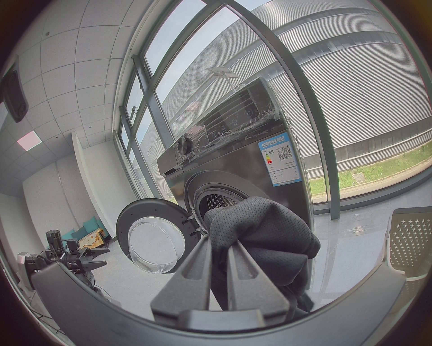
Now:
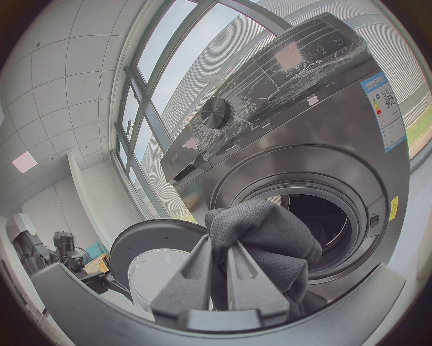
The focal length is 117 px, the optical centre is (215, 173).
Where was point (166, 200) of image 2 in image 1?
[161, 183]
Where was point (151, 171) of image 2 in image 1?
[150, 153]
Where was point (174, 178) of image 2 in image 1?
[164, 173]
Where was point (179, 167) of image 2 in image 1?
[167, 167]
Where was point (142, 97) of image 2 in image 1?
[147, 88]
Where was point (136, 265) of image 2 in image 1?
[133, 228]
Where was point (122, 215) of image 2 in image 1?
[119, 192]
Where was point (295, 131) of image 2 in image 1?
[219, 164]
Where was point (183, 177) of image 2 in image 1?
[169, 174]
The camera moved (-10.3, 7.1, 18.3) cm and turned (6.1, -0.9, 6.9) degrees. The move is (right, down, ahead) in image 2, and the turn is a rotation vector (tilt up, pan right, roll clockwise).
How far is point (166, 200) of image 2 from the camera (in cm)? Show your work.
Match in image 1: (161, 183)
Lens distortion: small
With the camera's turn undone = (161, 183) rotated by (-6.1, 0.9, -6.9) degrees = (165, 202)
Disparity in y = 202 - 200 = 2 px, too small to triangulate
Estimated depth: about 210.8 cm
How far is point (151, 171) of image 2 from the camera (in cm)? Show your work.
Match in image 1: (150, 153)
Lens distortion: too large to triangulate
Estimated depth: about 204.1 cm
